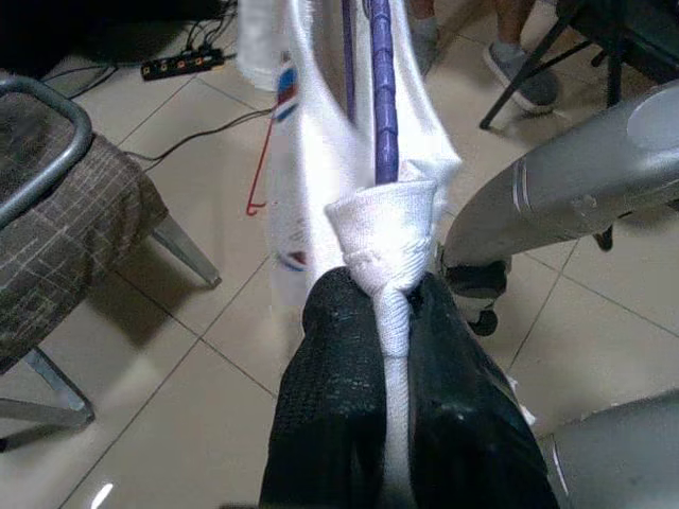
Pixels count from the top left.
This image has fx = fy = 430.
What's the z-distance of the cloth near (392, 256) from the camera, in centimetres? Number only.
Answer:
7.3
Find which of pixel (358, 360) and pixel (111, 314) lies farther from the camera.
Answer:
pixel (111, 314)
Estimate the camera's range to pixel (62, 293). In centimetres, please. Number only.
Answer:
59.5
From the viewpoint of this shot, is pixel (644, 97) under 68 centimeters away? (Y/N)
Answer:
Y
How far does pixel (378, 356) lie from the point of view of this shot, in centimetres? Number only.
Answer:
6.5
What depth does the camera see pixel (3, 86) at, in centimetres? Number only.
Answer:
65.0
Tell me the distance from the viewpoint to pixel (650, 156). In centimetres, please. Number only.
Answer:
31.6
